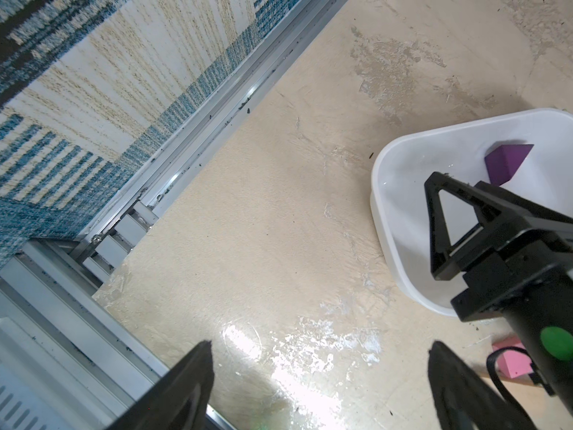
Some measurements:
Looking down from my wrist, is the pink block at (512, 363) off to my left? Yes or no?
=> No
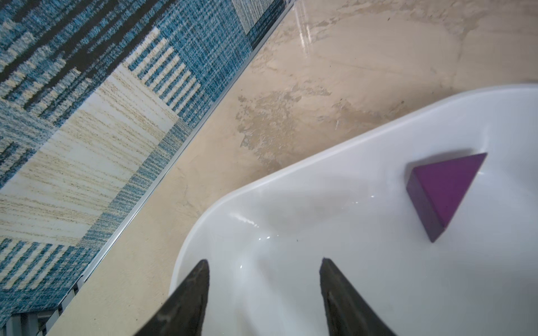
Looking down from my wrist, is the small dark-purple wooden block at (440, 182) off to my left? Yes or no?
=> No
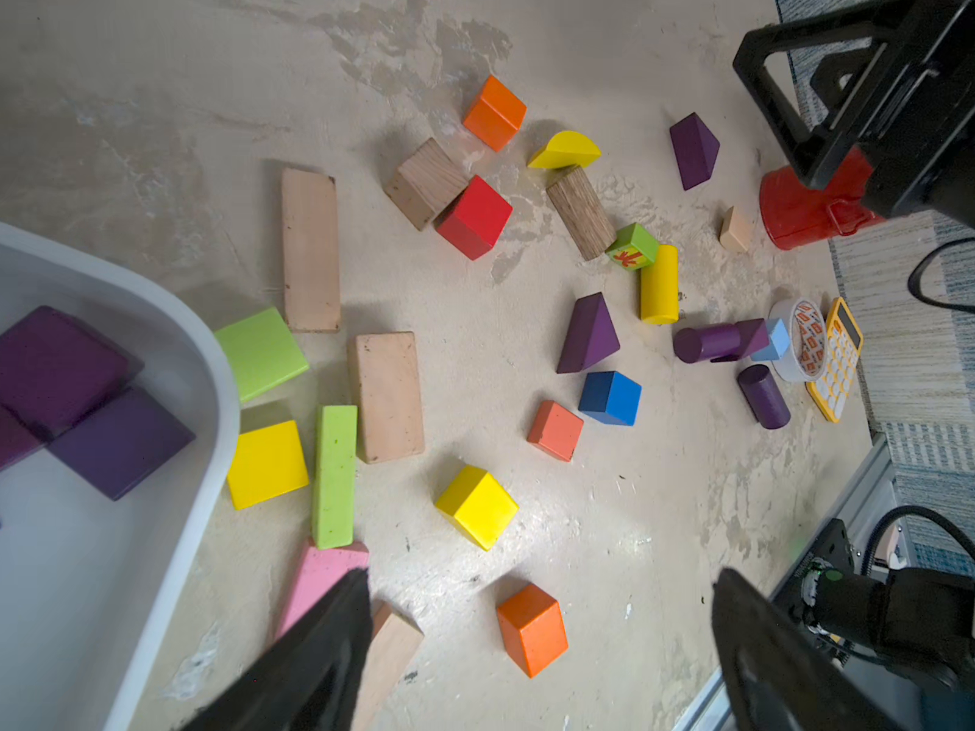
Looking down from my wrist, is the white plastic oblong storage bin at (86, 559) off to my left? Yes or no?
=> Yes
